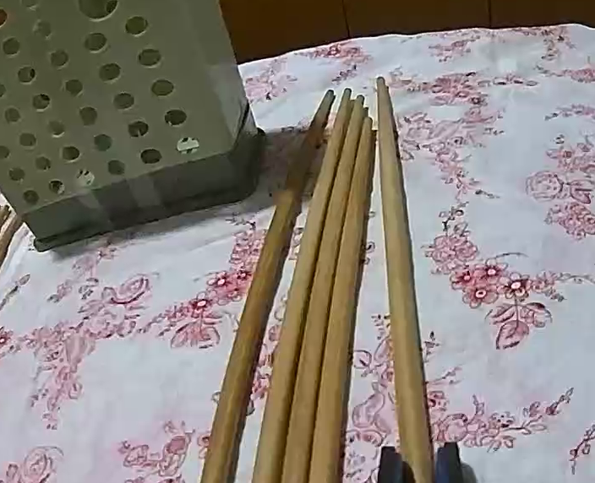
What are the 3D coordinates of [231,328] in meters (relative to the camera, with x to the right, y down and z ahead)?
(-0.023, 0.029, 0.175)

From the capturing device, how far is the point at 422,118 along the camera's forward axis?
244 millimetres

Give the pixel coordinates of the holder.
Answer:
(83, 81)

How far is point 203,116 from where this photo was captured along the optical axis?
0.21 meters

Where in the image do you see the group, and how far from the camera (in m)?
(312, 310), 0.166 m

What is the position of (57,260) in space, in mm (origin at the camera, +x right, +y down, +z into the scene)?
(-122, 5, 244)

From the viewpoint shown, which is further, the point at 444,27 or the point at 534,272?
the point at 444,27

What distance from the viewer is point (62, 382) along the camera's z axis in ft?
0.59

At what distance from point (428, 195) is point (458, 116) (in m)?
0.06

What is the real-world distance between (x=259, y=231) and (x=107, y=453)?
0.10m

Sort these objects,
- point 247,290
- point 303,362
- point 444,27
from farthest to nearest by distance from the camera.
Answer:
point 444,27 > point 247,290 > point 303,362

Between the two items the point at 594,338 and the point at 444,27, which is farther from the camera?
the point at 444,27

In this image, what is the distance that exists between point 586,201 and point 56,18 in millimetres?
215

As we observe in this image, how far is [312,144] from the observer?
24.5cm

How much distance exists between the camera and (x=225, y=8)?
1.31 metres

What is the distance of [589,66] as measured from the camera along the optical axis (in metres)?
0.26

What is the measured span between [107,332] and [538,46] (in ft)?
0.94

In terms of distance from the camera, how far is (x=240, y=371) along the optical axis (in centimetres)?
15.6

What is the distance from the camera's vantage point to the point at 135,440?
0.15 meters
